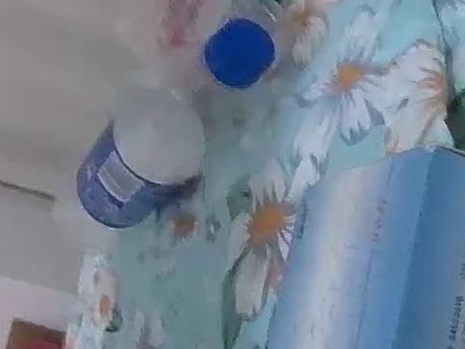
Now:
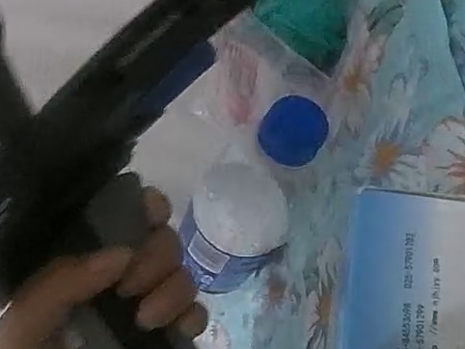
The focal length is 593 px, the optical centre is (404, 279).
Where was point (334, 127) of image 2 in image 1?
[277, 56]
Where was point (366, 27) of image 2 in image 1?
out of view
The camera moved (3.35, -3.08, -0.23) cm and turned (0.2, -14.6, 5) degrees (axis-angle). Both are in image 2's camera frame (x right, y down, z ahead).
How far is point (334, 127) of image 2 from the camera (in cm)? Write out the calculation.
Same point in image 1: (277, 56)
Lens distortion: too large to triangulate
Depth by eye ≈ 29.7 cm
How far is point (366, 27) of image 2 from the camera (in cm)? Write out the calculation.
Same point in image 1: out of view, so can't triangulate
Depth by eye ≈ 27.2 cm
